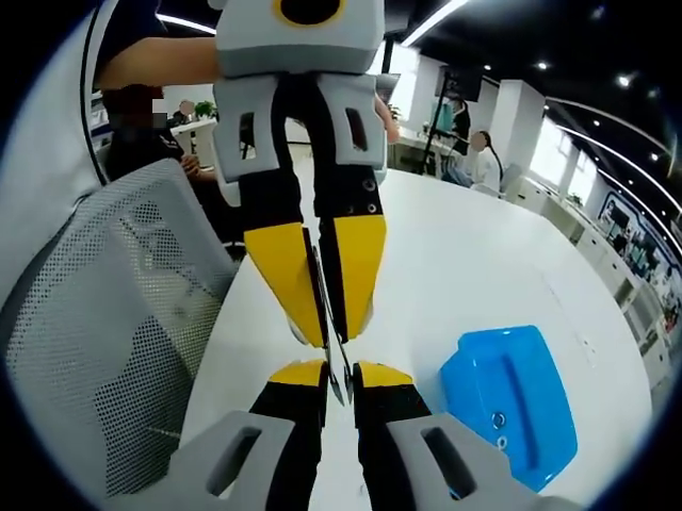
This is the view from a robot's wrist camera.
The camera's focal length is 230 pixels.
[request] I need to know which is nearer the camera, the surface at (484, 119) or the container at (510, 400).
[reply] The container at (510, 400)
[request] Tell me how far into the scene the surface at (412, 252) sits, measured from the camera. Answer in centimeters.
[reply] 33.9cm
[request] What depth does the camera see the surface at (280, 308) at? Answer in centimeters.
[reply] 22.5cm
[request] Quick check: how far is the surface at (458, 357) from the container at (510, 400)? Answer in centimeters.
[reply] 10.6cm
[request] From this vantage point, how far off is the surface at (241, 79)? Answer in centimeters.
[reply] 7.5cm
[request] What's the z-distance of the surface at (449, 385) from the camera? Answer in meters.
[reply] 0.166m
